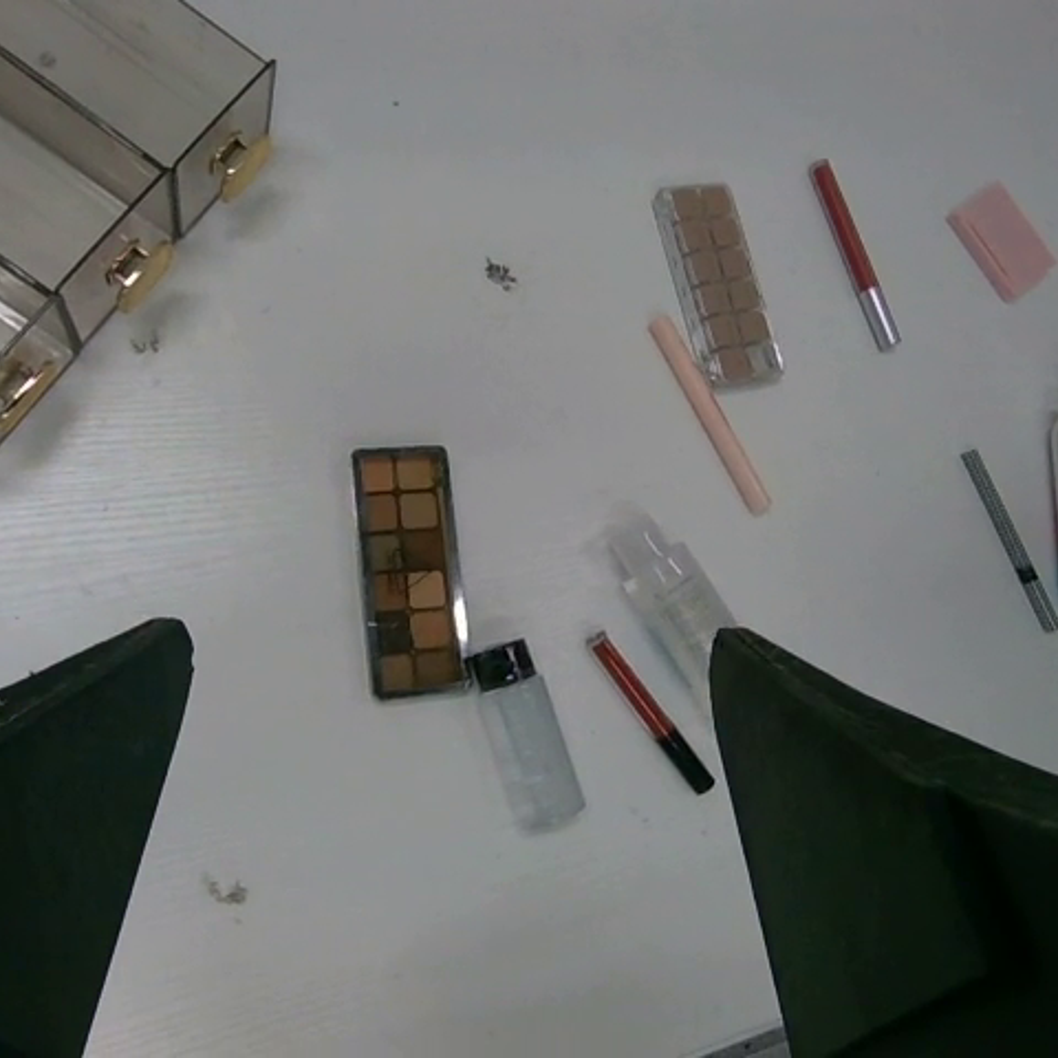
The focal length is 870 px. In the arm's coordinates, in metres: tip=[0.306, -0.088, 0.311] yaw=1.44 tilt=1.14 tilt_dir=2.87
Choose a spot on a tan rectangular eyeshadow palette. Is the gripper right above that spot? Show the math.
Tan rectangular eyeshadow palette: at (413, 607)
Going straight down, the gripper lands at: (293, 708)
Gap right in the picture ≈ 0.057 m
Gap up in the picture ≈ 0.052 m
Picture right, in the arm's axes = (cos(yaw), sin(yaw)) = (cos(1.44), sin(1.44)) = (0.130, 0.991)
Picture up, in the arm's axes = (-sin(yaw), cos(yaw)) = (-0.991, 0.130)
Move = gap right * picture right + gap up * picture up = 0.057 * (0.130, 0.991) + 0.052 * (-0.991, 0.130) = (-0.044, 0.063) m
New position = tip + move = (0.306, -0.088) + (-0.044, 0.063) = (0.262, -0.025) m
Length of the move = sqrt((-0.044)^2 + 0.063^2) = 0.077 m
Lined up (within 0.02 m)? 0.077 >= 0.02, so no
